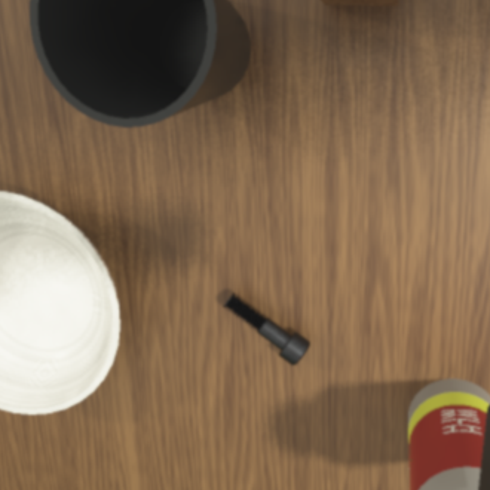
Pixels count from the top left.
**Question:** What left-right and up-down translation of the end effector aligns it with the cup at (x=134, y=25), leaving depth alone?
**Answer:** left: 5.6 cm and up: 9.4 cm

**Question:** teleop check: sideways distance from claw to the bolt?
**Answer:** right: 0.1 cm

**Question:** How far from the camera would you say the cup at (x=134, y=25) is?
**Answer:** about 25.6 cm

**Question:** what's the forward distance to the bowl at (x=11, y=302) from the fingertips along the tool axis
**Answer:** about 21.6 cm

**Question:** If the hand keeps moving straight where it points, how far until the fingertips are level with the bolt?
**Answer:** about 18.2 cm

